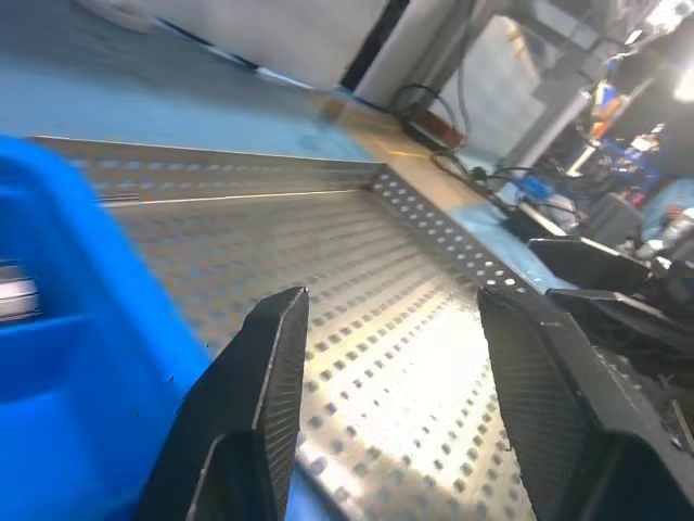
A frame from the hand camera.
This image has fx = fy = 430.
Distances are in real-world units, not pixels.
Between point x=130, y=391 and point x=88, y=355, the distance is 0.9 inches.
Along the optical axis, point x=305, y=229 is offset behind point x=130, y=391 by 8.9 inches.
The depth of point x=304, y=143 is 20.8 inches.
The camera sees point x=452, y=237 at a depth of 19.3 inches.
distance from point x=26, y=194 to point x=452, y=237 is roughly 16.3 inches
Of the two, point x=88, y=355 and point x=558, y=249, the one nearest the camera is point x=88, y=355.
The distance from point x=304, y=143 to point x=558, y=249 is 14.1 inches.
